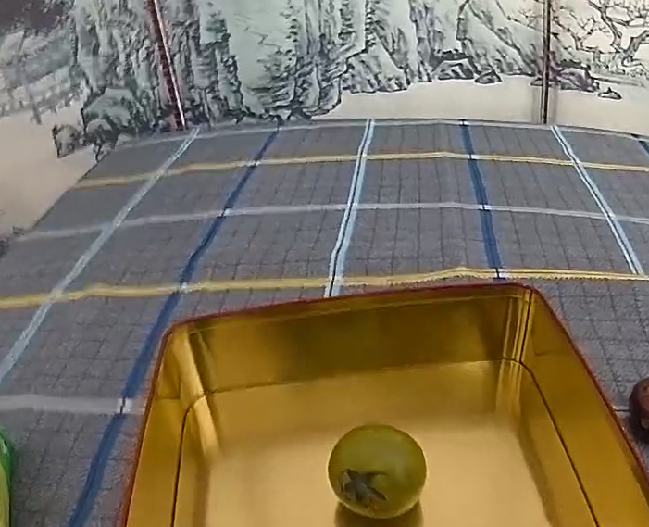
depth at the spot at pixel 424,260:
0.37 m.
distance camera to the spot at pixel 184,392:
0.26 m.
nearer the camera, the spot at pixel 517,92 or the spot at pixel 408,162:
The spot at pixel 408,162.
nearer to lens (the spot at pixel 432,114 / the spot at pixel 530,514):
The spot at pixel 530,514.
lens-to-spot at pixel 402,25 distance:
0.69 m.
